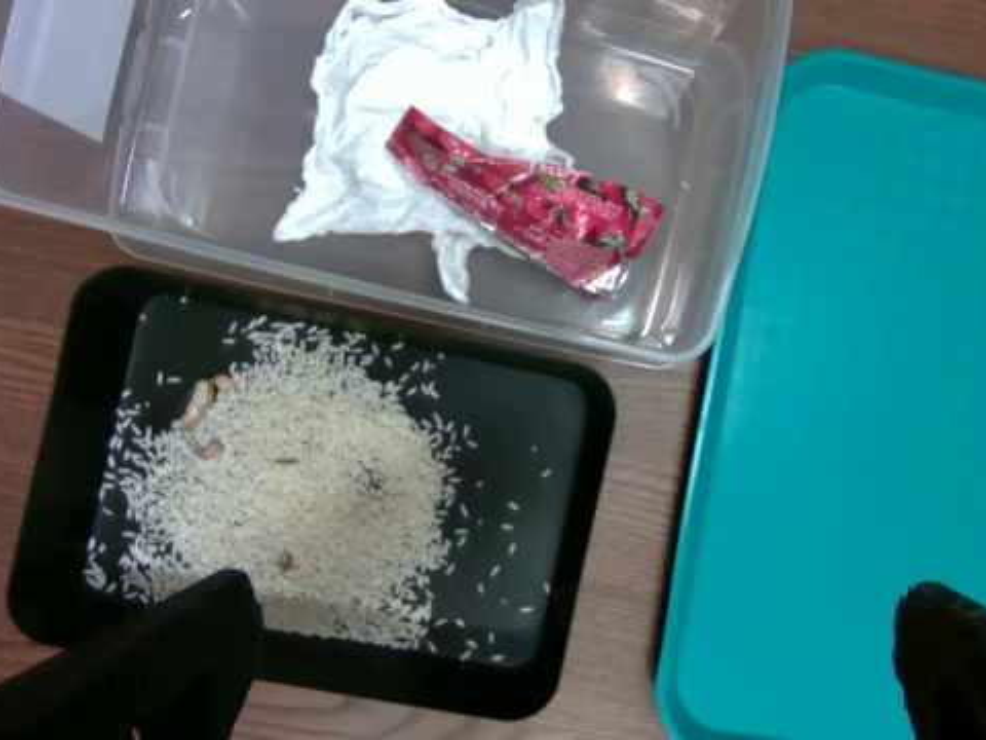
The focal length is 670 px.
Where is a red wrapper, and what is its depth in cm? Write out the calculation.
Position in the image: (528, 204)
Edge pixels: (393, 133), (638, 256)
Size in the image = √((638 - 393)² + (256 - 133)²) = 274 px
Actual size ≈ 13.3 cm
Distance from the camera = focal length · actual size / size in the image = 670 · 13.3 / 274 = 32.5 cm
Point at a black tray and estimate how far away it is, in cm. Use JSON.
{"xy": [561, 619], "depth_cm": 36.8}
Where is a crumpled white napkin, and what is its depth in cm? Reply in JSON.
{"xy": [418, 93], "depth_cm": 33.3}
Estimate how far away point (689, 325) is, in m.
0.38
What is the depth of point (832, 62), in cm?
37.8
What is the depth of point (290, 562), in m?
0.36
